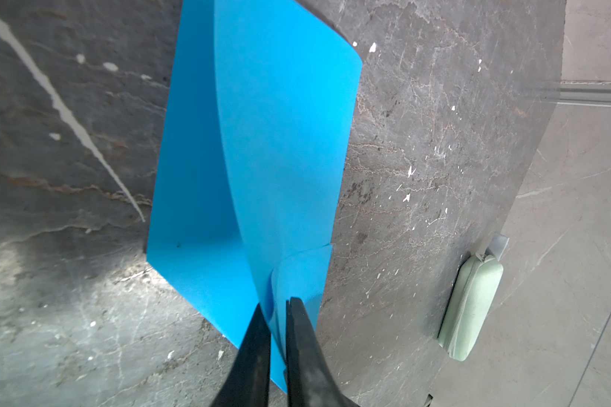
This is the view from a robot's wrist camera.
The horizontal offset in the image from the tool tip to the blue paper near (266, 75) is 0.4 centimeters to the left.
Measured left/right from the fingertips, the pale green pouch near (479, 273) sits 31.9 centimeters to the right.
The fingertips would come level with the blue paper after a forward move of 4.9 centimeters.
From the viewpoint of this photo, the pale green pouch is 39.1 centimeters away.
